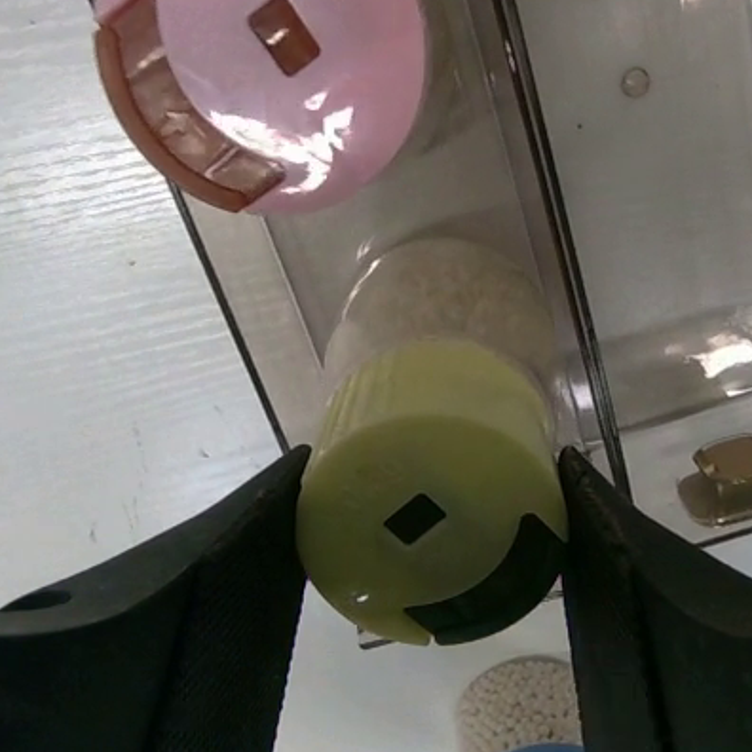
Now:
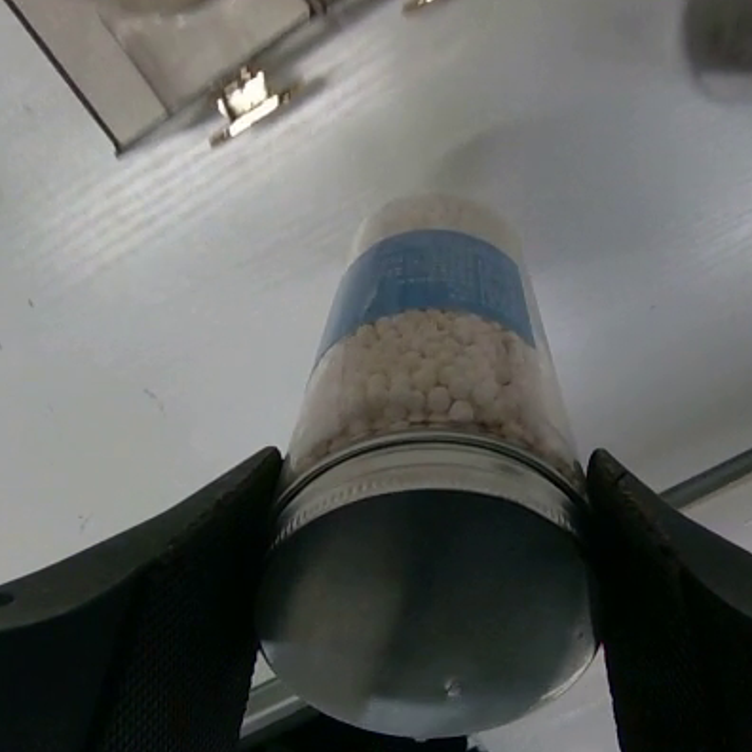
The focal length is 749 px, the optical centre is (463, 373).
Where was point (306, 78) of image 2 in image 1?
hidden
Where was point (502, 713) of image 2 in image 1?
moved
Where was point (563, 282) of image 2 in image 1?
hidden
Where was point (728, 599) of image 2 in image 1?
on the gripper
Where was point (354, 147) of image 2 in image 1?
hidden
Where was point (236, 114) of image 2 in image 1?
hidden
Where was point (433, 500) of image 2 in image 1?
moved
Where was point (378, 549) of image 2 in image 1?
moved
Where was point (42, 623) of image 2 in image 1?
on the gripper
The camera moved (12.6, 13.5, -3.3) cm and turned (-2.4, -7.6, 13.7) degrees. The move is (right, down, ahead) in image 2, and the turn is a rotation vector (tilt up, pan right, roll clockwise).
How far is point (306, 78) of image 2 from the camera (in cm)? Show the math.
Match in image 1: hidden, so can't triangulate
Estimated depth ≈ 29.0 cm
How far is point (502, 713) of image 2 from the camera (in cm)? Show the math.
Match in image 1: it moved, so can't triangulate
Estimated depth ≈ 11.7 cm
